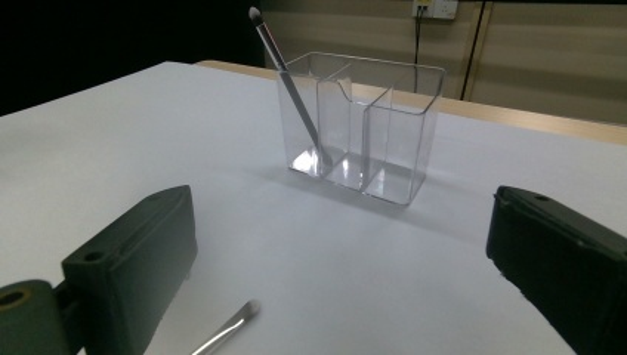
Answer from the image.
Q: Give me the direct distance from the holder at (363, 133) to the spot at pixel (87, 209). Use centimeters. Write "absent" for anything that's not in the picture.
A: 25.2 centimeters
Q: Which is nearer to us in this shot, the spot at pixel (552, 179) or the spot at pixel (491, 99)?
A: the spot at pixel (552, 179)
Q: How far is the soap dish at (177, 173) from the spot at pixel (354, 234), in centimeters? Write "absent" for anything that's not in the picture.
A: absent
